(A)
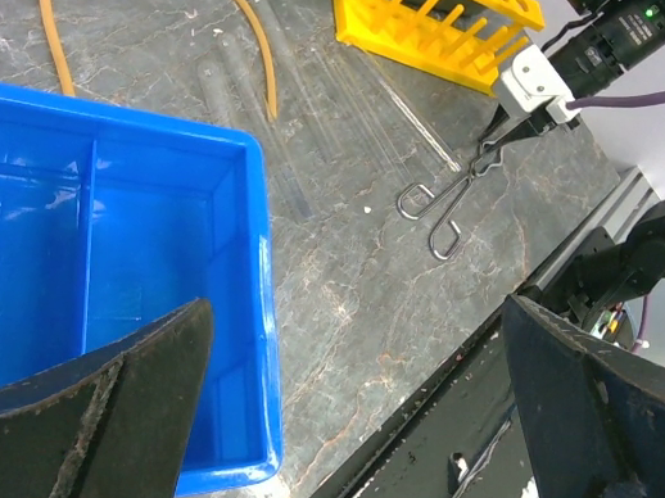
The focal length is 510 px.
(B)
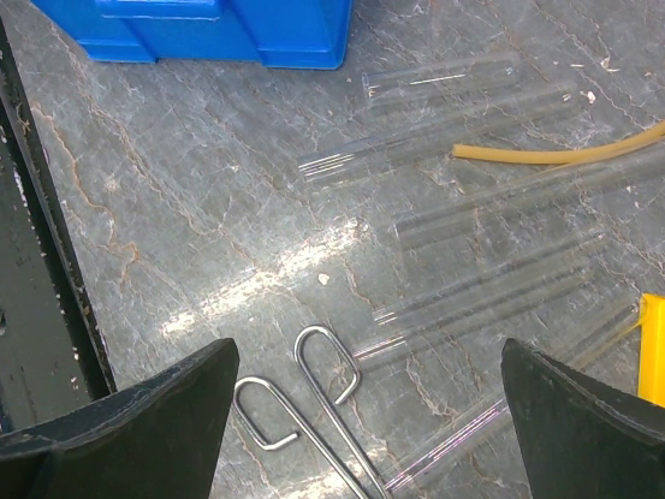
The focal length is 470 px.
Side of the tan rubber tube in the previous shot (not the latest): left.
